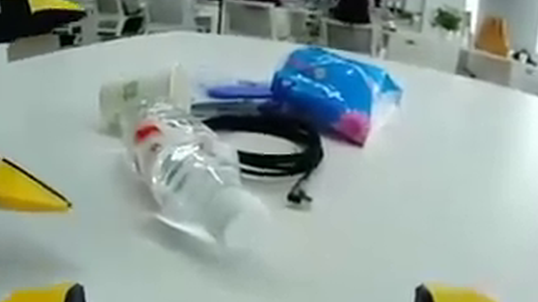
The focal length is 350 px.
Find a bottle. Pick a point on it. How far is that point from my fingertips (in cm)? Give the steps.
Where the fingertips would meet: pixel (274, 278), depth ~ 12.8 cm
Bottle: pixel (190, 170), depth ~ 21.2 cm
Ahead = object depth - fingertip depth = 21.2 - 12.8 = 8.4 cm
Right of the fingertips ~ -4.5 cm
Down from the fingertips ~ -3.4 cm
Straight-line distance = sqrt(ahead**2 + right**2 + down**2) = sqrt(8.4**2 + (-4.5)**2 + (-3.4)**2) = 10.1 cm
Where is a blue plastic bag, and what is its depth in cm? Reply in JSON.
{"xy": [341, 93], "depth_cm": 39.0}
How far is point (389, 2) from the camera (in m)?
5.320
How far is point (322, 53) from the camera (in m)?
0.431
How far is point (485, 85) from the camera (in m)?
0.926
